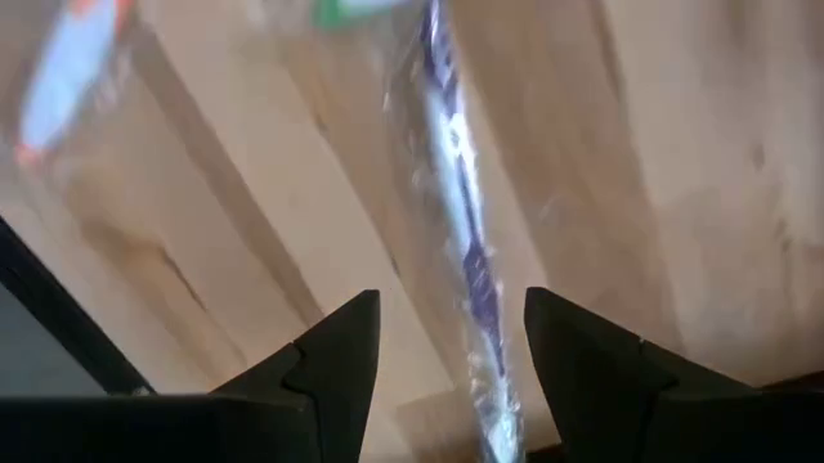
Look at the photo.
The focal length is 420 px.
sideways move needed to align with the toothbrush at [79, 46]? left 12.0 cm
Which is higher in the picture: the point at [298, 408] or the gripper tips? the gripper tips
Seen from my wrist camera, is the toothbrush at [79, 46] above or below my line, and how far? up 6.5 cm
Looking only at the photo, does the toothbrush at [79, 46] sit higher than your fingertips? yes
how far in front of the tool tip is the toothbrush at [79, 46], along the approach 4.8 cm
